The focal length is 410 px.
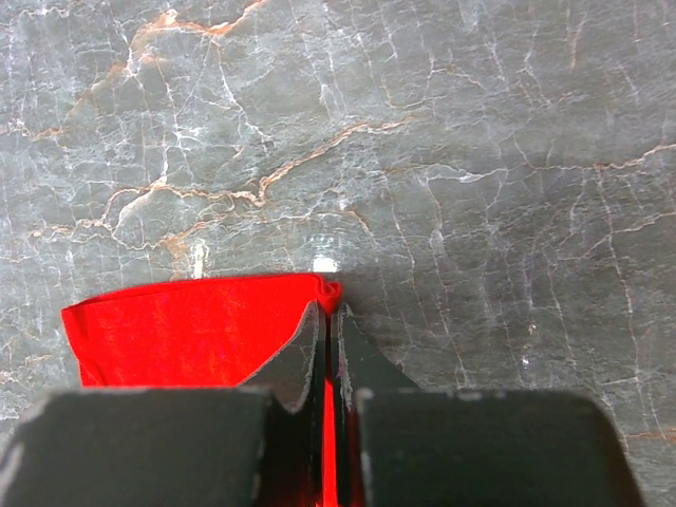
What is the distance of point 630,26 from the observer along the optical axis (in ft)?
0.377

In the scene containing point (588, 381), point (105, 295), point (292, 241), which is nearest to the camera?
point (588, 381)

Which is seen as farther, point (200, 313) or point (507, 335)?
point (200, 313)

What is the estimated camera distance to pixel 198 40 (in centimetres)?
16.2

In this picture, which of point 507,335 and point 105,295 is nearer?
point 507,335

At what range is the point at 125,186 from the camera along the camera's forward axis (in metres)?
0.183

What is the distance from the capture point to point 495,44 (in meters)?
0.127

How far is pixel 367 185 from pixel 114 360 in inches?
5.66

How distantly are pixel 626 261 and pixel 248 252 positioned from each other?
128 millimetres

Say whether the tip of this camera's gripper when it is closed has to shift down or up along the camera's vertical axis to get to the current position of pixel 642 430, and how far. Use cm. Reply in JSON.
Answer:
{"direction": "down", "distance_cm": 3.3}

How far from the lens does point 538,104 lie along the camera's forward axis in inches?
4.91

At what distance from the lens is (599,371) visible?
0.126m

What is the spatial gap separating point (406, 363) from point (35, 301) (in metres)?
0.192

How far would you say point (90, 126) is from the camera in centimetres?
18.6

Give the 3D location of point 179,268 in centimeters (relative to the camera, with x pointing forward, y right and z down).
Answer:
(17.7, -6.7, 0.6)

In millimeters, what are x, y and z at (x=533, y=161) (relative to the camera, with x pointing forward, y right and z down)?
(127, 61, -29)

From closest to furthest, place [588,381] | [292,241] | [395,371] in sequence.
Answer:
[395,371]
[588,381]
[292,241]

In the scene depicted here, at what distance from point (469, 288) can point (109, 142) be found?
165 mm

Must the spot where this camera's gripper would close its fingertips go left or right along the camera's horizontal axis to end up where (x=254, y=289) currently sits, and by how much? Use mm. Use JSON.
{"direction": "left", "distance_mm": 31}

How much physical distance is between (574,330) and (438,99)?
3.33 inches

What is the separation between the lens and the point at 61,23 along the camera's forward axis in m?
0.186

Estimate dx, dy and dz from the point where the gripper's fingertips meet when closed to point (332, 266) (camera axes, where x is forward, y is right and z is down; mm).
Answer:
(4, 0, -16)

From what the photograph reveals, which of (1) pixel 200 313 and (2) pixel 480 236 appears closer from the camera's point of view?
(2) pixel 480 236

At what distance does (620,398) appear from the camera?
125 millimetres

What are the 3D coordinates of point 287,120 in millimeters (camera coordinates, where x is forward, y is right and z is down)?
(153, -18, -50)

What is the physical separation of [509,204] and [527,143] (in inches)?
0.76

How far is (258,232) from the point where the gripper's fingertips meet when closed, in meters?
0.043
